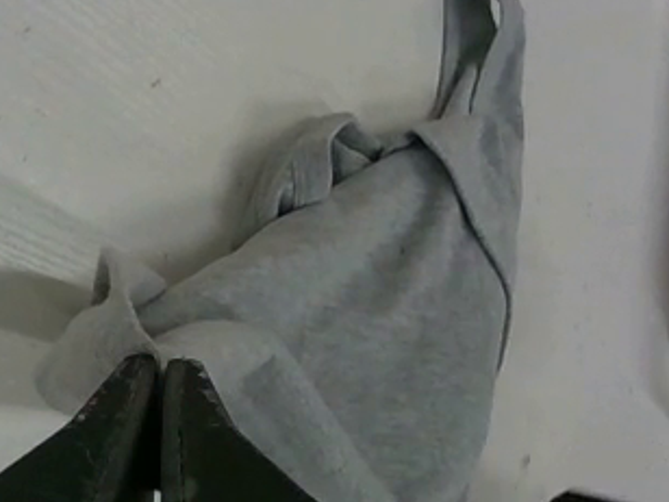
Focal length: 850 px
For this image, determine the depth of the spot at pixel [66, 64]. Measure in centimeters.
27.3
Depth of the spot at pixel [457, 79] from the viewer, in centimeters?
46.9
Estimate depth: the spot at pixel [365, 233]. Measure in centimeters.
35.8
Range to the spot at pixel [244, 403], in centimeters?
28.1
